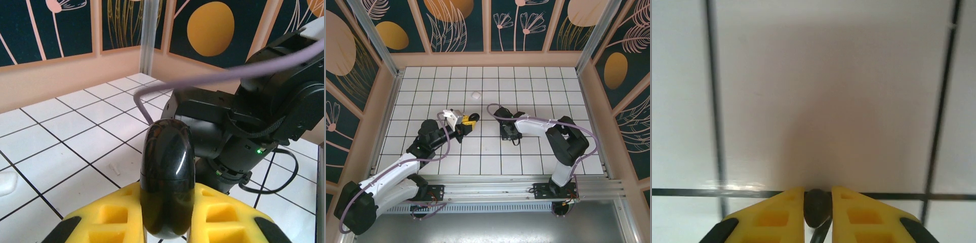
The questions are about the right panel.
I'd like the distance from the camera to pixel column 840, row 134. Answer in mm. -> Roughly 89 mm.
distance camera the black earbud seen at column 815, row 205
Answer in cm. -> Roughly 8.6 cm.
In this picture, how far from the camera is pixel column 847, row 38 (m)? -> Roughly 0.080 m.
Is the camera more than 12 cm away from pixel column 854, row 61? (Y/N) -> N.
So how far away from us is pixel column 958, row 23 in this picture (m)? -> Roughly 0.079 m.
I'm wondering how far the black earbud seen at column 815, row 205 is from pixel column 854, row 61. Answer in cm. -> Roughly 6.3 cm.
